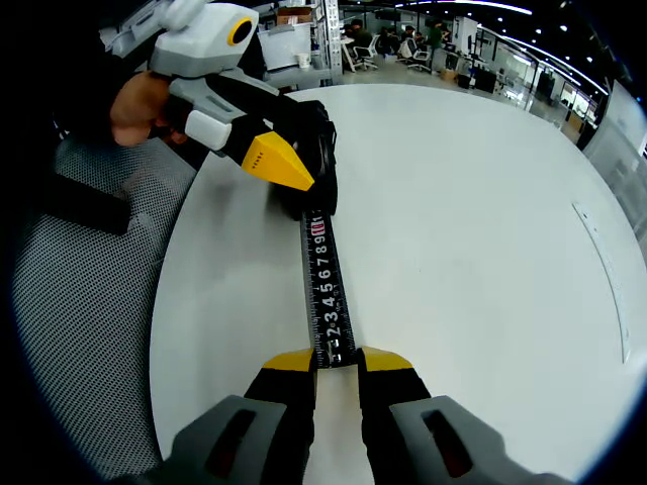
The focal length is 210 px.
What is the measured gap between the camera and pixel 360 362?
0.095 m

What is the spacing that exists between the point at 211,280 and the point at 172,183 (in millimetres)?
176

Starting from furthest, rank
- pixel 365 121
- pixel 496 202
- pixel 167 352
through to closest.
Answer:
pixel 365 121
pixel 496 202
pixel 167 352

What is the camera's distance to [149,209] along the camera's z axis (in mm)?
189

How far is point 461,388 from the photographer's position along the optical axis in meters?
0.101

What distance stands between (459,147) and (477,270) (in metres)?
0.195

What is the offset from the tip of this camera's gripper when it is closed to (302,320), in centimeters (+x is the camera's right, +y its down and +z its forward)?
(-2.4, -1.2, 1.4)

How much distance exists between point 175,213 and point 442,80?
182.72 inches

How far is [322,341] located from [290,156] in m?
0.118

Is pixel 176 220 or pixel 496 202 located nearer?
pixel 496 202

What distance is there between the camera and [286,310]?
14.4cm

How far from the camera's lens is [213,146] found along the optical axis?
11.6cm

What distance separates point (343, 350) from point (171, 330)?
14.8 centimetres

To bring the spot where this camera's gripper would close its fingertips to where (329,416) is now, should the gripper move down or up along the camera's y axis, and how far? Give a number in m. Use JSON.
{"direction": "down", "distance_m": 0.043}

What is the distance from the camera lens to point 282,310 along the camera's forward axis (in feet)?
0.472

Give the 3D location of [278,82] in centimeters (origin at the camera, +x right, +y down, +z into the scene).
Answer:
(-23.4, -73.2, 71.8)

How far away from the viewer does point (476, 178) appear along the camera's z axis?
20.2 cm

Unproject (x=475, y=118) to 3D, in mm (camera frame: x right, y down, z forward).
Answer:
(292, -262, 302)

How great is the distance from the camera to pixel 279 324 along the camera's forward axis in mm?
138

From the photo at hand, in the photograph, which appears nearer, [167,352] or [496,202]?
[167,352]

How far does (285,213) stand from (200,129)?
4.19 inches

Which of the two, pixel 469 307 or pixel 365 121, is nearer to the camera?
pixel 469 307

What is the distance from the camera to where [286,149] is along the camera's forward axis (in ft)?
0.425

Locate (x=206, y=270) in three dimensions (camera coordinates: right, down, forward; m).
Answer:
(-0.111, 0.020, 0.167)

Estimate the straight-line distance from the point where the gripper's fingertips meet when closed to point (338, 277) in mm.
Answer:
45

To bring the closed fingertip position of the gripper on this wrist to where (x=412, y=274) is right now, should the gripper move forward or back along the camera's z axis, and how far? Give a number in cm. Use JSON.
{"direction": "forward", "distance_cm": 2.4}

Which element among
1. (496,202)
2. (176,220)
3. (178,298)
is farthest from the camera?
(176,220)
